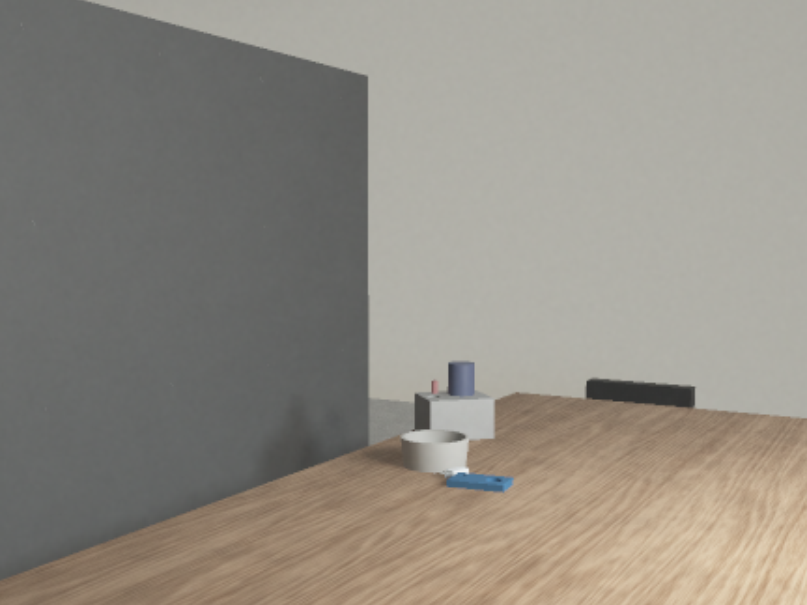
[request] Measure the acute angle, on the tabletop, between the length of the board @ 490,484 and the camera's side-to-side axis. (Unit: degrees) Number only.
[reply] 23
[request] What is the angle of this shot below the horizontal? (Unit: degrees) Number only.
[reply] 4
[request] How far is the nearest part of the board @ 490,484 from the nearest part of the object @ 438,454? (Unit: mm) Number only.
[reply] 32
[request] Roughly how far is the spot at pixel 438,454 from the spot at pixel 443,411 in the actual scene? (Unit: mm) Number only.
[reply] 172
